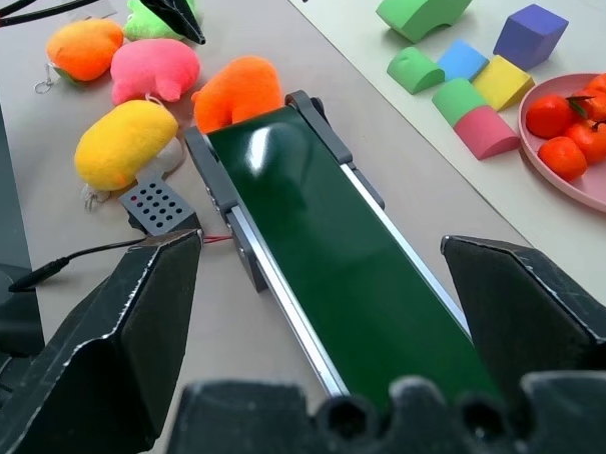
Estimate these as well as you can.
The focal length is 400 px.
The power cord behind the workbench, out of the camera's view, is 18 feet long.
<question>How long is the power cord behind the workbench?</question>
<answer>18 feet</answer>
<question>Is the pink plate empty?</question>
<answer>No, it holds fruit</answer>
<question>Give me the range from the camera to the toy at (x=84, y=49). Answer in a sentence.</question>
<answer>It's 0.444 m away.</answer>
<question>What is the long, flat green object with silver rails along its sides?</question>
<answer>A conveyor belt</answer>
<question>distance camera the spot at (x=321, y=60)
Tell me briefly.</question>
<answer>Looks like 0.500 m.</answer>
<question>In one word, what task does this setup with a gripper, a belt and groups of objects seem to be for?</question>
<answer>Sorting</answer>
